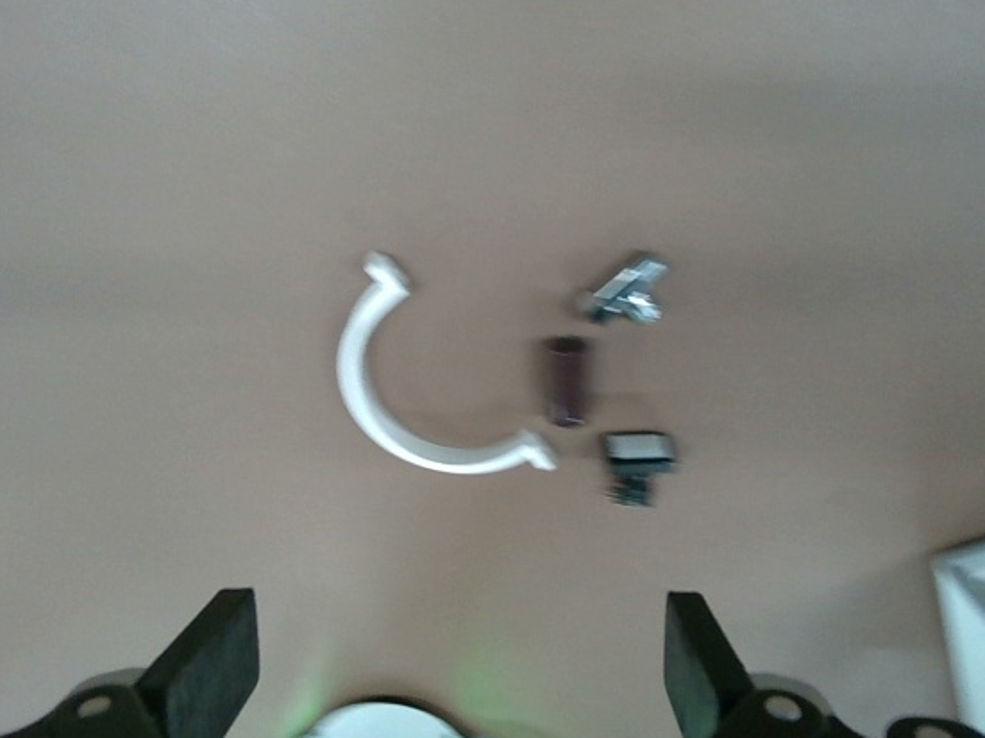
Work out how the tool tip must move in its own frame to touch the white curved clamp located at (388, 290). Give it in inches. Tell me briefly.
2.7 inches left, 3.5 inches up and 12.3 inches forward.

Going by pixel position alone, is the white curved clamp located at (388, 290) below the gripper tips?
No.

